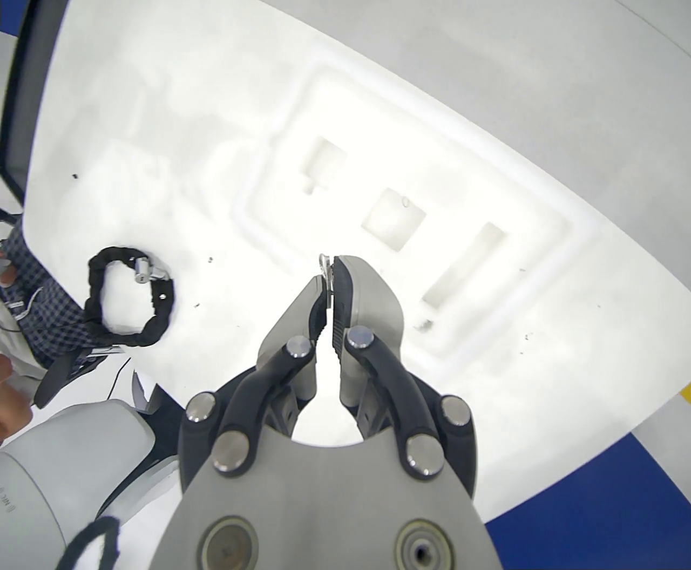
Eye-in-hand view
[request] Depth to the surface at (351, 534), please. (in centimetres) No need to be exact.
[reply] 5
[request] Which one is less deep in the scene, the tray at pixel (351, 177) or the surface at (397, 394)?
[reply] surface at (397, 394)
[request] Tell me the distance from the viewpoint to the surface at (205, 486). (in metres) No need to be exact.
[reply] 0.05
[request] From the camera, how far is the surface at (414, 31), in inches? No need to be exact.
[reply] 9
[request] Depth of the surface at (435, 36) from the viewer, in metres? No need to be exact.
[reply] 0.24
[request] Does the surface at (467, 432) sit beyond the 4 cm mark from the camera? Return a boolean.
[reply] True
